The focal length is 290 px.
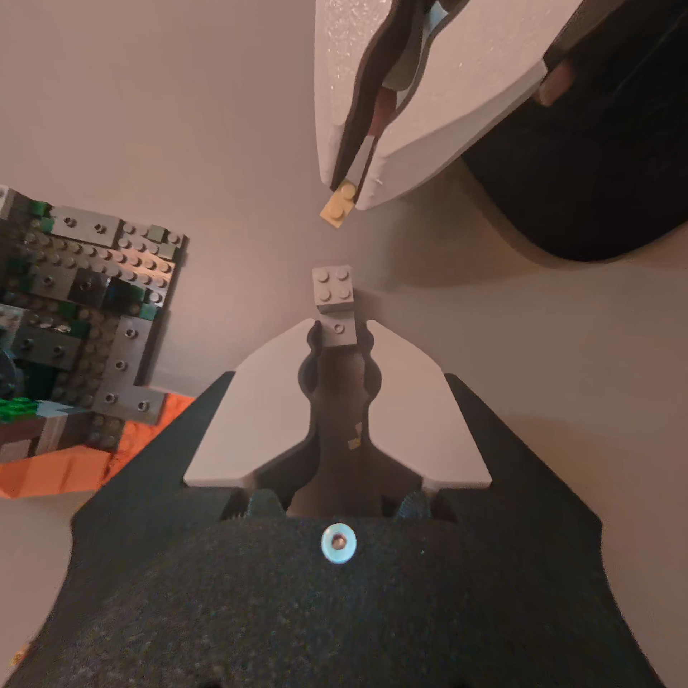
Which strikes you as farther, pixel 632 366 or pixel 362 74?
pixel 632 366

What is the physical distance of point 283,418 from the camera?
77mm

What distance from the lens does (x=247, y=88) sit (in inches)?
6.42

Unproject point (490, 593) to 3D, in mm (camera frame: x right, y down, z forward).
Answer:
(22, 38, 44)

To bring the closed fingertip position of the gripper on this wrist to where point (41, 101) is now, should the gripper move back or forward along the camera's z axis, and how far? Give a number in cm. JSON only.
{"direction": "forward", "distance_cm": 2.0}

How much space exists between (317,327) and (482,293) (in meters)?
0.089

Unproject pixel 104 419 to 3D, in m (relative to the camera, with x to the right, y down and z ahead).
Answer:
(-0.116, 0.037, 0.140)

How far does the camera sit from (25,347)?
14.0 cm

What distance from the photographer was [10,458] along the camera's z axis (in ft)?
0.355

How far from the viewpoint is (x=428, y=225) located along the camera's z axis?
15.3 centimetres

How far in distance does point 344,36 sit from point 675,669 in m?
0.274

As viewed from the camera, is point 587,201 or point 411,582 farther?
point 587,201

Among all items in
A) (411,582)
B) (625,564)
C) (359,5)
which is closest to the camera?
(411,582)

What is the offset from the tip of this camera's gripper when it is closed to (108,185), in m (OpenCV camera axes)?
(-0.127, -0.077, 0.014)

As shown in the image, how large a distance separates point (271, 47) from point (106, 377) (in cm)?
20.1

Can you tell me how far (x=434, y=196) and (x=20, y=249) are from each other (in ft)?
0.713

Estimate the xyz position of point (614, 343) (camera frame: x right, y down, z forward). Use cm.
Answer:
(13.6, 0.0, 14.5)

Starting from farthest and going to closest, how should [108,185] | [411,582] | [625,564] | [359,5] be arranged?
[108,185], [625,564], [359,5], [411,582]

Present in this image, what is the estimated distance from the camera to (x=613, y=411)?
141mm

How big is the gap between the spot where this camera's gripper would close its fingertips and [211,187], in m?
0.104

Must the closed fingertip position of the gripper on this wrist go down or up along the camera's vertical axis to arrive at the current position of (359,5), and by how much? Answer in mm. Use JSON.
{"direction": "up", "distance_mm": 75}

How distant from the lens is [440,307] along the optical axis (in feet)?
0.487

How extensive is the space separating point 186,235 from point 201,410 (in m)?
0.116

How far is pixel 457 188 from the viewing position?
0.509 ft

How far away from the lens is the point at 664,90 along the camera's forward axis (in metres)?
0.137

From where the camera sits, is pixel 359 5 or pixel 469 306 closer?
pixel 359 5

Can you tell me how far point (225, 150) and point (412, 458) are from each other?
181 mm
